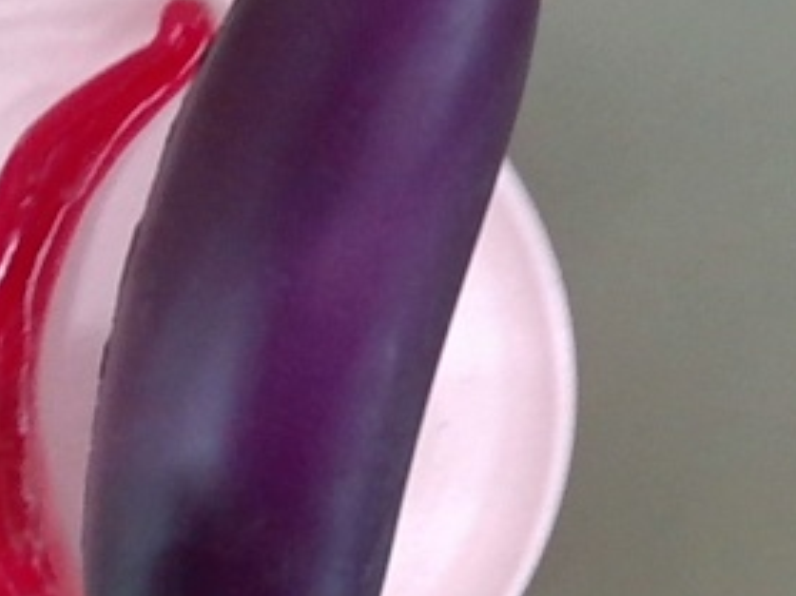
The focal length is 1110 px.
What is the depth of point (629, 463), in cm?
27.2
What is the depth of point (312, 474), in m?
0.122
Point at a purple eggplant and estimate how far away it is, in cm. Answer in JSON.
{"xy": [340, 135], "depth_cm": 11.5}
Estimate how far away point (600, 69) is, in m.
0.240
